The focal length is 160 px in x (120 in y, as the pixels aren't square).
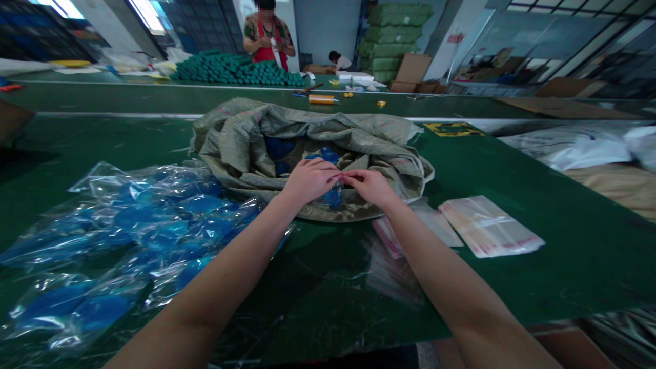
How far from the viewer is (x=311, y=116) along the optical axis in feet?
1.944

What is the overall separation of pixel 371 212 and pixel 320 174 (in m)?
0.200

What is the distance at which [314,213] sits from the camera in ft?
1.246

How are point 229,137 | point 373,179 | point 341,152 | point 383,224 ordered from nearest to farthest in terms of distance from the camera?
point 373,179 < point 383,224 < point 229,137 < point 341,152

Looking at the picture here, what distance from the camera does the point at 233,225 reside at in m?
0.322

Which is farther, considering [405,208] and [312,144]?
[312,144]

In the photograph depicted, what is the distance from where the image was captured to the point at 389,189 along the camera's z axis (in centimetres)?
30.5

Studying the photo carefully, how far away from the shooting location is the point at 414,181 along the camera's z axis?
1.414 feet

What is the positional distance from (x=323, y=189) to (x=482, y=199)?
1.375 feet

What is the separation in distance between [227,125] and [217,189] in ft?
0.806

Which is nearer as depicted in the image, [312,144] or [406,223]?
[406,223]

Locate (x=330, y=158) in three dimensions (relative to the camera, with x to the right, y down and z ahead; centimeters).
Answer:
(-0.9, -13.2, 55.2)

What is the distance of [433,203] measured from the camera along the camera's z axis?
443mm

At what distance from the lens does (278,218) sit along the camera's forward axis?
0.853 feet

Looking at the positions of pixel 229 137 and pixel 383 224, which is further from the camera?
pixel 229 137

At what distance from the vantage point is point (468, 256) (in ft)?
1.118

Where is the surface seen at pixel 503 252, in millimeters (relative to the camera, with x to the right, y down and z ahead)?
(336, 170, 311)

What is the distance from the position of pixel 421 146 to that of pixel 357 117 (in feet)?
1.078

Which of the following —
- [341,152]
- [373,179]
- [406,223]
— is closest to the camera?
[406,223]

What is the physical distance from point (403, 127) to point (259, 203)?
628 mm

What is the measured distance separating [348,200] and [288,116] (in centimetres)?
46.2

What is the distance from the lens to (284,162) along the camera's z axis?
1.629 feet

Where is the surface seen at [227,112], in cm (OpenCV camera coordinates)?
(-32.6, -30.6, 49.3)
